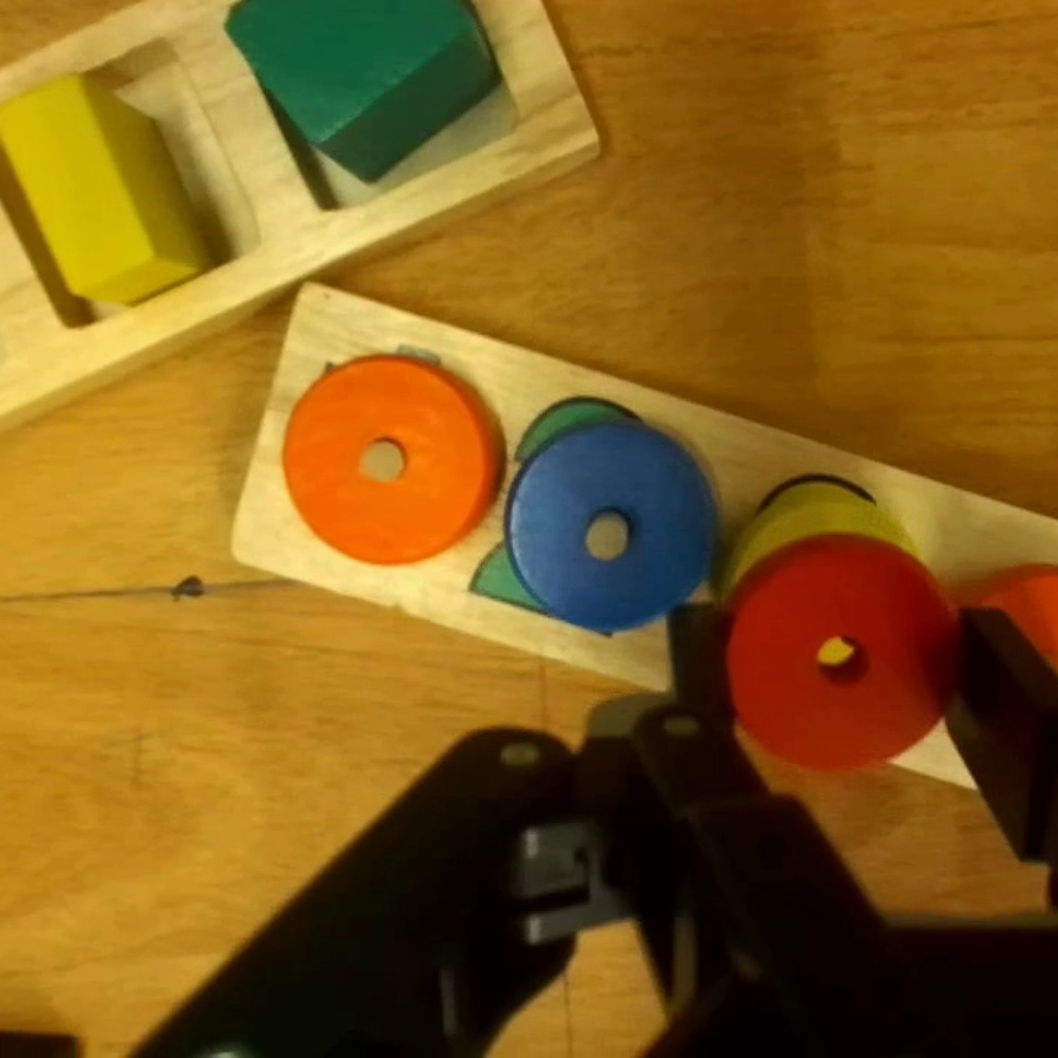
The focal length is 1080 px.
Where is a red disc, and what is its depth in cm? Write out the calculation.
Pixel: (841, 641)
Edge pixels: (841, 535), (841, 769)
Size in pixels = 769 − 535 = 234 px
Physical size ≈ 3.5 cm
Distance = focal length × physical size ÷ size in pixels = 1080 × 3.5 ÷ 234 = 16.2 cm
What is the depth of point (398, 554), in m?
0.192
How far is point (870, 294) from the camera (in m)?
0.207
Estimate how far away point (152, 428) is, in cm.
20.9
